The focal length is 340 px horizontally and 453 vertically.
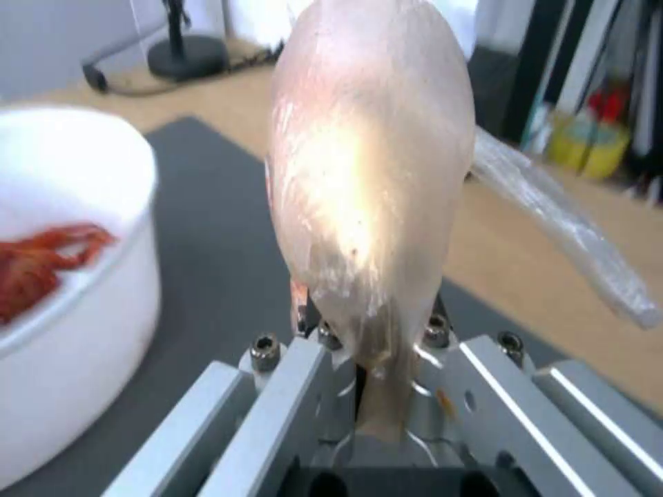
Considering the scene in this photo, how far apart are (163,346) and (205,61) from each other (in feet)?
1.528

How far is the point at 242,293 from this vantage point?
0.294 metres

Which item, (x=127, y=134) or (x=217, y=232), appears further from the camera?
(x=217, y=232)

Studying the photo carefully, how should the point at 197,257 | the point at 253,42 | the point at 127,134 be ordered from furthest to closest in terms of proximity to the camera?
the point at 253,42 > the point at 197,257 > the point at 127,134

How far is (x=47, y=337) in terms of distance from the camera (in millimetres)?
161

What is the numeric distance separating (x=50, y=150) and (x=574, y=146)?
33.08 inches

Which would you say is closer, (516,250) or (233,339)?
(233,339)

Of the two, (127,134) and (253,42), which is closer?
(127,134)

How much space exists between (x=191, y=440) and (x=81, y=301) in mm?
148

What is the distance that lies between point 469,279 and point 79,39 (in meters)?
1.049

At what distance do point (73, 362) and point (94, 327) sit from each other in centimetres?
1.6

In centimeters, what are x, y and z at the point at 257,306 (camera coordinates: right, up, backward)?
(-6.4, -3.7, -28.5)

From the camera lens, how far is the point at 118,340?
21.1cm

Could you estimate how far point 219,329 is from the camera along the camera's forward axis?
271 mm

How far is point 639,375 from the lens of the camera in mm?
258

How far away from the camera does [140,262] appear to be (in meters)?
0.218

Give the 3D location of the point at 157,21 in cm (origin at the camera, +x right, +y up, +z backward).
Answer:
(-48.8, 47.7, -93.5)

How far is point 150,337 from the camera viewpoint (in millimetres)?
258

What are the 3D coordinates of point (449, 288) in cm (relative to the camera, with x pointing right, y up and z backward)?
(10.7, -2.7, -30.5)

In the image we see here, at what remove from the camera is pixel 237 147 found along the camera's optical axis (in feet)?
1.460

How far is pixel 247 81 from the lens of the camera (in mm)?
591

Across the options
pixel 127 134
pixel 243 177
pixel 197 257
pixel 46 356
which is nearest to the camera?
pixel 46 356

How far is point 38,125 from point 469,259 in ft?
1.283
